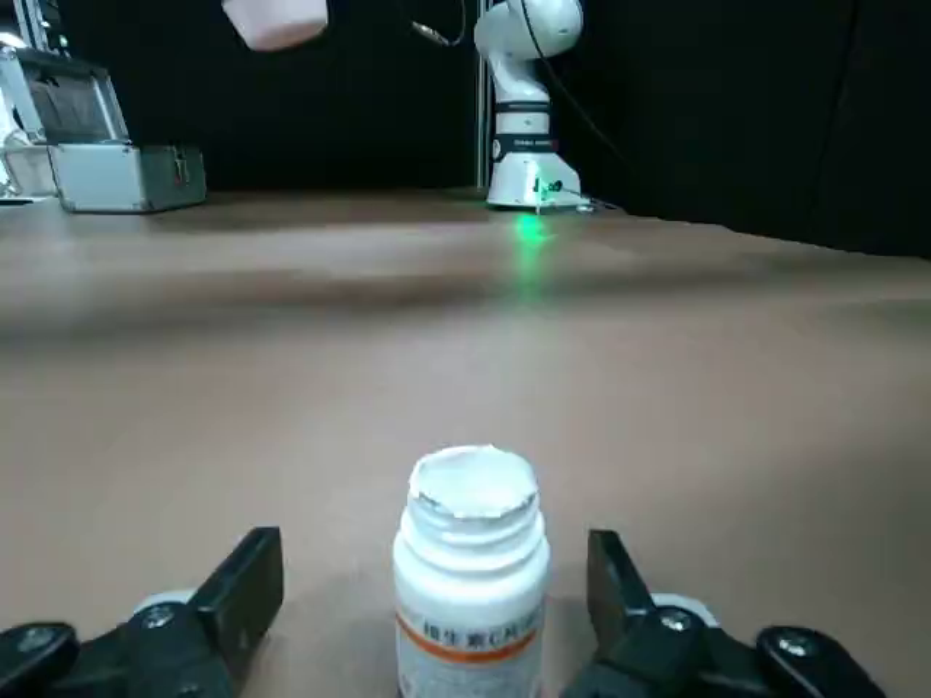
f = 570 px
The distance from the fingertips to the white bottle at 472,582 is 4.8 centimetres.
